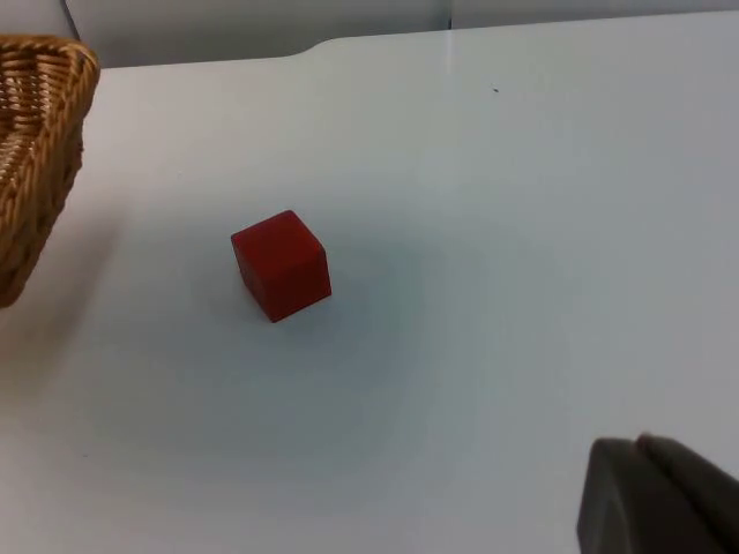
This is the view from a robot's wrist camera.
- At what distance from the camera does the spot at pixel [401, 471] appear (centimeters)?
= 42.0
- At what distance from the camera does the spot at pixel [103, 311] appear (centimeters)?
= 52.1
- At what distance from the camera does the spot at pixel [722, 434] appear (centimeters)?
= 42.3
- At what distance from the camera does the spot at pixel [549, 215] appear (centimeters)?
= 55.8
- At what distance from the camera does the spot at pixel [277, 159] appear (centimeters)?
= 62.8
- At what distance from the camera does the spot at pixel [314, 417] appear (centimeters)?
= 44.9
